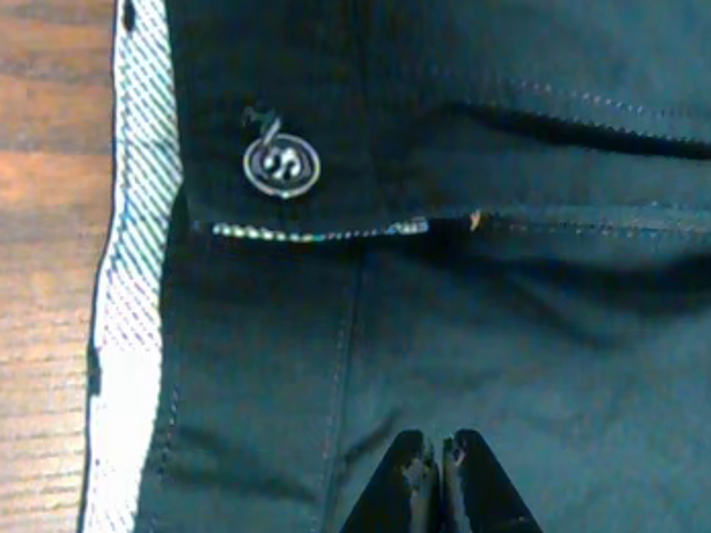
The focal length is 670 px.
Question: What is the distance between the camera and point (607, 54) (centimetres)?
Answer: 15.2 cm

Question: Tell me how far into the scene point (182, 274) sits, measured from the camera. (in centimetres)
Answer: 14.8 cm

Question: Point (182, 274) to point (595, 519), how far (centimetres)?
Answer: 11.4 cm

Question: What distance separates point (144, 141) from the camera (centimetres)?
Answer: 14.8 cm

